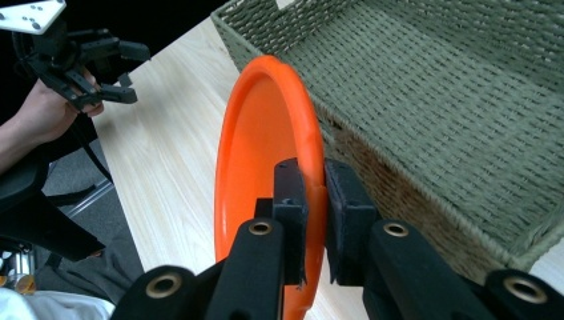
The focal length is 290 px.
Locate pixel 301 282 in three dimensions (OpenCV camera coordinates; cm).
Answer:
(0.5, 3.4, 8.0)

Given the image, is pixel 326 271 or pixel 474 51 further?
pixel 474 51

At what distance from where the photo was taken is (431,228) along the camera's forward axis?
0.203 m

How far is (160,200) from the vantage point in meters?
0.394

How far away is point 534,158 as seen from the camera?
277 millimetres

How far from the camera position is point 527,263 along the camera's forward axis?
0.138 m

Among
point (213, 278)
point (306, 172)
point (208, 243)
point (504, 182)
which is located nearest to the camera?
point (213, 278)

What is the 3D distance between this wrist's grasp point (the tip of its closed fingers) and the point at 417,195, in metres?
0.112

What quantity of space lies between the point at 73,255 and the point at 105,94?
1.294 feet

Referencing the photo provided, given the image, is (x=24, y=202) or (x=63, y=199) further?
(x=63, y=199)

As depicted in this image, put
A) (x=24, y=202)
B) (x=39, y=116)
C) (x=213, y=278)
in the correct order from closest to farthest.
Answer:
(x=213, y=278) < (x=39, y=116) < (x=24, y=202)

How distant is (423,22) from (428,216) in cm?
32.8

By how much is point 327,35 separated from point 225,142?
11.62 inches

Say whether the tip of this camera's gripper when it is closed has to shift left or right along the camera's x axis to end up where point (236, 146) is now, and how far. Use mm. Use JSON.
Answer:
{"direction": "left", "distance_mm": 47}

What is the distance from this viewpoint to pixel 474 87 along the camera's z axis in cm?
33.3

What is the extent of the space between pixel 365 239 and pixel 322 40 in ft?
1.390

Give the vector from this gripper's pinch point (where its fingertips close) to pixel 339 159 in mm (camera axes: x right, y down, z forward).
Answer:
(49, -7, 178)

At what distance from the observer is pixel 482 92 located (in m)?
0.326

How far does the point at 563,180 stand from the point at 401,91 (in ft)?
0.585

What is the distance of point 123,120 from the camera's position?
1.665 feet

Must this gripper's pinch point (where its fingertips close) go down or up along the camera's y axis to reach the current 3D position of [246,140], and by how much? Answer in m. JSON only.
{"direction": "up", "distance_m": 0.022}

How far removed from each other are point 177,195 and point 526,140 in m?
0.404

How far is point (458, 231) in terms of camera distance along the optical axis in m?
0.172

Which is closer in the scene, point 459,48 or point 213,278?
point 213,278

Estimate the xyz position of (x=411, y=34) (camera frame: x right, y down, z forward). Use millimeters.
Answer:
(180, -174, 398)

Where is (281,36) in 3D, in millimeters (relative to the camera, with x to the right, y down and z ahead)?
(0, -183, 429)

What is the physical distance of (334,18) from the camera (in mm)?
459
